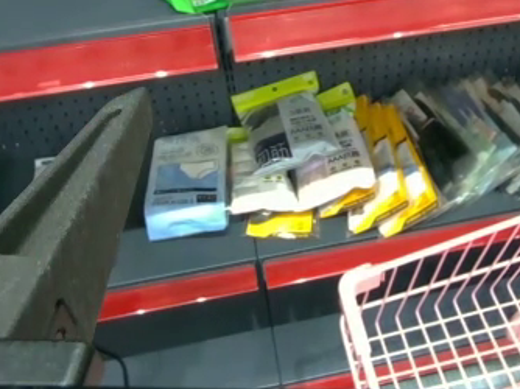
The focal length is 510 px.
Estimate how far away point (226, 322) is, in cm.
108.9
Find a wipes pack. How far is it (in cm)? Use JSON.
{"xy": [187, 195], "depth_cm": 79.3}
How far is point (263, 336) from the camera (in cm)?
110.8
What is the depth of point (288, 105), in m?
0.876
